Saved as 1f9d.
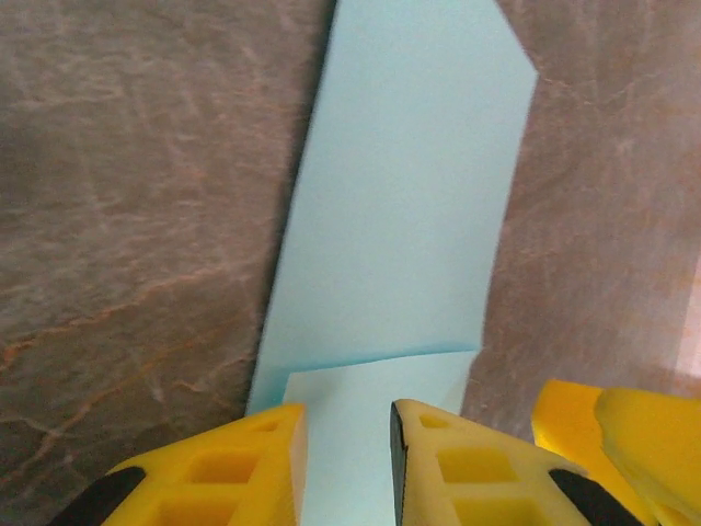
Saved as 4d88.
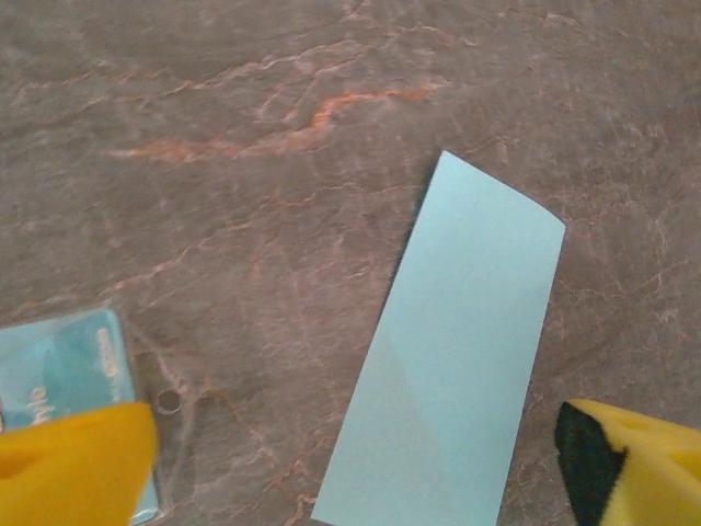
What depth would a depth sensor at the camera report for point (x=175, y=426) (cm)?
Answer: About 16.8 cm
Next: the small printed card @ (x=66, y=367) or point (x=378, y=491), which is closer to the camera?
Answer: The small printed card @ (x=66, y=367)
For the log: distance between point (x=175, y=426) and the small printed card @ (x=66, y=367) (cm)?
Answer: About 4.5 cm
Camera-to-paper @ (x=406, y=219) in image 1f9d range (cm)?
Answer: About 12.2 cm
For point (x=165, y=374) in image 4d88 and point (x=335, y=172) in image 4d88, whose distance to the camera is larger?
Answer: Point (x=335, y=172) in image 4d88
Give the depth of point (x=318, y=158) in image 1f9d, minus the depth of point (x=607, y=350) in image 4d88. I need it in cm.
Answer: -19.9 cm
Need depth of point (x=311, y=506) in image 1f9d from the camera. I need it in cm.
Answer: About 11.5 cm
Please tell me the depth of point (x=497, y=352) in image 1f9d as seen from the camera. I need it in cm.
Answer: About 17.7 cm
